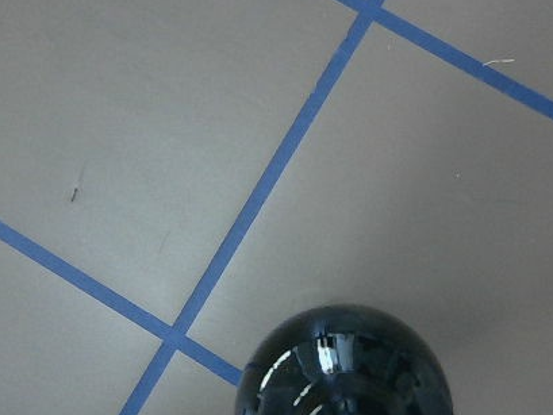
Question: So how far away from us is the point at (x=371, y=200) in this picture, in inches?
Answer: 15.0

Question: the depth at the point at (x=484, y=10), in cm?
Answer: 37.6

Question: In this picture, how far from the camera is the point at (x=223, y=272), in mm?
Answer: 393

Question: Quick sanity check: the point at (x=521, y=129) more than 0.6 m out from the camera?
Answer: No.

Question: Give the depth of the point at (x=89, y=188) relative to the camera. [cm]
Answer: 40.4

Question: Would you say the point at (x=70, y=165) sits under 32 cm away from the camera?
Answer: No.

